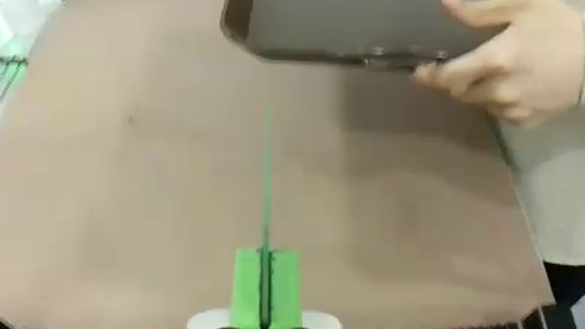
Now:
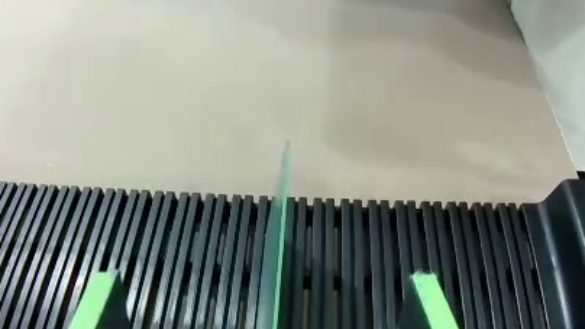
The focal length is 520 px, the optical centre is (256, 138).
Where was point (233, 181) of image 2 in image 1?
hidden
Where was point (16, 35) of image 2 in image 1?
[50, 172]
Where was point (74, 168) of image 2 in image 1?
[140, 315]
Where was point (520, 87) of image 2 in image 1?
[501, 208]
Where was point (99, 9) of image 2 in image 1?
[125, 145]
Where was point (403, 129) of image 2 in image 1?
[408, 261]
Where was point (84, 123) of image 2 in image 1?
[140, 271]
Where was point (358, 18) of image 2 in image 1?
[361, 150]
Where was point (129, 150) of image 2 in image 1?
[186, 296]
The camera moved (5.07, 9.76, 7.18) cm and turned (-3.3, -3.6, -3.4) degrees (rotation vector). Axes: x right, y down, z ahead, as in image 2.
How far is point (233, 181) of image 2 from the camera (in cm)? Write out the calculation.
In image 1: hidden, so can't triangulate
Depth by eye ≈ 33.9 cm
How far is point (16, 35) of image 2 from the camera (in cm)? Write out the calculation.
In image 1: (50, 172)
Lens distortion: too large to triangulate
Depth by eye ≈ 48.6 cm
